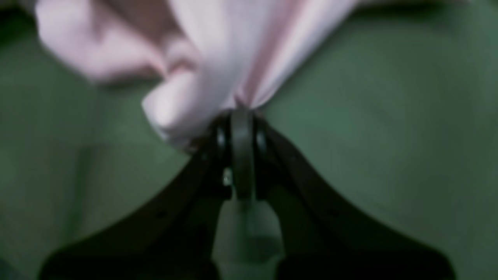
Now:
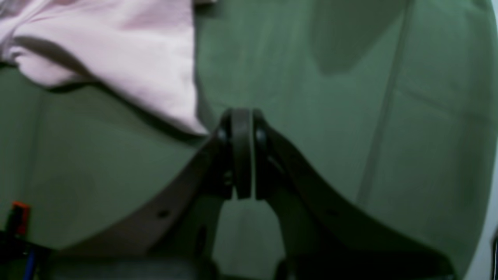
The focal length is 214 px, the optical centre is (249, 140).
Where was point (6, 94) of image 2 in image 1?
[20, 132]
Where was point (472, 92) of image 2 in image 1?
out of view
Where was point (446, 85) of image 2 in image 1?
out of view
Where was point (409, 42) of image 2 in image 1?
out of view
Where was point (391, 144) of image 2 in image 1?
out of view
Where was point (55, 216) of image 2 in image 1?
out of view
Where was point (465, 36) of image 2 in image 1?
out of view
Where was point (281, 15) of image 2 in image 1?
out of view
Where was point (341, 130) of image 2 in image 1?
out of view
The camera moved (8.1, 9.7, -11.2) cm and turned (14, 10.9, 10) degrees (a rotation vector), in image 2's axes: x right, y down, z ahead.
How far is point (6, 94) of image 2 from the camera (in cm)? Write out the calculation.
Match in image 1: (20, 132)
Lens distortion: too large to triangulate
Estimated depth ≈ 21.0 cm
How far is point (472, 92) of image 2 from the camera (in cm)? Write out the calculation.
Match in image 1: out of view, so can't triangulate
Estimated depth ≈ 28.1 cm
